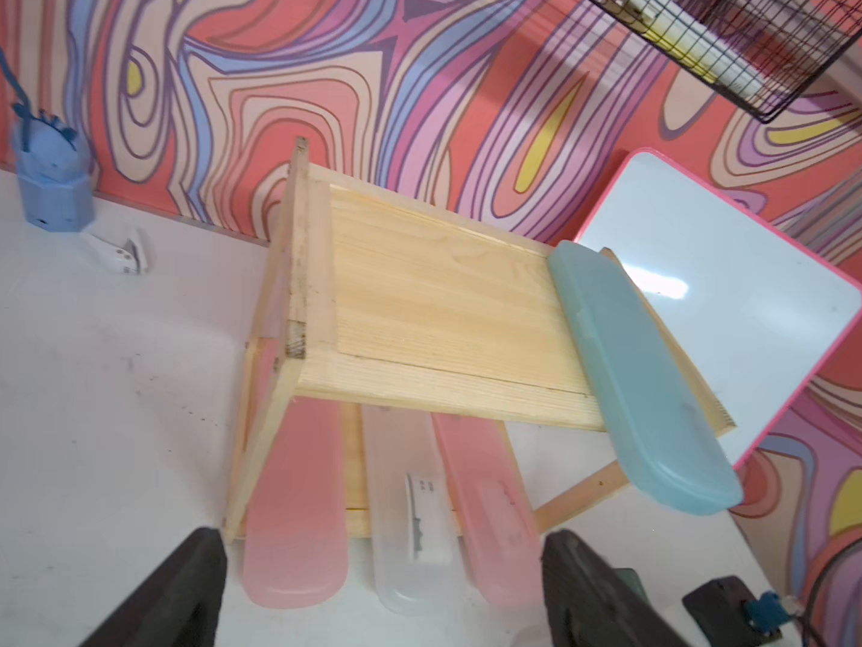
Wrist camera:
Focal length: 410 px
fingers to the teal case at pixel (669,451) how far Around 20.2 cm.
How big is the gap between the gripper tips and the pink case at pixel (500,534)? Around 32.4 cm.
